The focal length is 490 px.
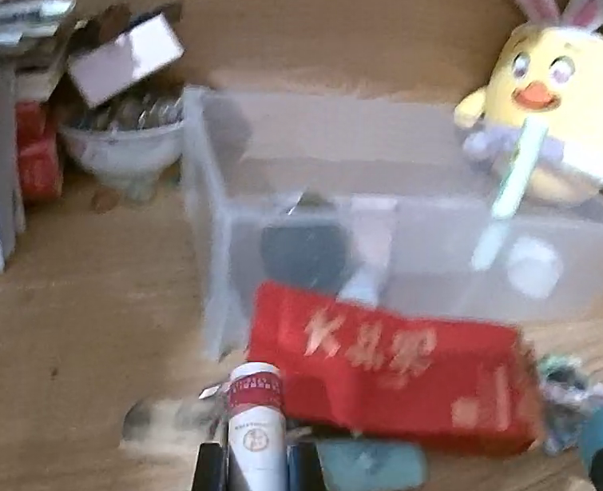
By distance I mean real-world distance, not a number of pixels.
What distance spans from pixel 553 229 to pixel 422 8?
29.6cm

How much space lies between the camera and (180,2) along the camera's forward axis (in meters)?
0.32

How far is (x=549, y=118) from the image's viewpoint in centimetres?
38.5

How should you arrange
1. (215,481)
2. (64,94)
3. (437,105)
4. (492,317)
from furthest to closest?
1. (437,105)
2. (64,94)
3. (492,317)
4. (215,481)

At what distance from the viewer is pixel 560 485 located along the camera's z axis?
185 millimetres

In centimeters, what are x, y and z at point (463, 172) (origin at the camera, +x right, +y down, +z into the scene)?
(13.5, -6.4, 39.4)

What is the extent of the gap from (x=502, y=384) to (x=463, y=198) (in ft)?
0.81

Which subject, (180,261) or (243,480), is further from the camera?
(180,261)

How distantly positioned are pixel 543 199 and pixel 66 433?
34.7cm

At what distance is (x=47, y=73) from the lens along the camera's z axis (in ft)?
0.85

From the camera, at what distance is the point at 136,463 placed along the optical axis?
6.59 inches

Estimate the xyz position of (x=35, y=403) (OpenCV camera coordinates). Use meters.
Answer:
(-0.115, 0.065, 0.181)

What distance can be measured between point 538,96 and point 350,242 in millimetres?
305

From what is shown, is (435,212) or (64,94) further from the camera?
(64,94)

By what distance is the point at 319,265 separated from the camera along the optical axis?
205mm

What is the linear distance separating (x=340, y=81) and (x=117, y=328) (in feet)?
1.06

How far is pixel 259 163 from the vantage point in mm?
343

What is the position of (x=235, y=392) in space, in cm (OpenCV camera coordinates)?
(-1.8, 3.9, 12.7)

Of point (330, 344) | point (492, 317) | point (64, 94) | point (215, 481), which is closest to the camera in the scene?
point (215, 481)

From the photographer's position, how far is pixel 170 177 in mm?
362

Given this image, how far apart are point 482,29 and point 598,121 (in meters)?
0.16

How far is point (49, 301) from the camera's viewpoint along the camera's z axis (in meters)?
0.24

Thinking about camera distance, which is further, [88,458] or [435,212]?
[435,212]
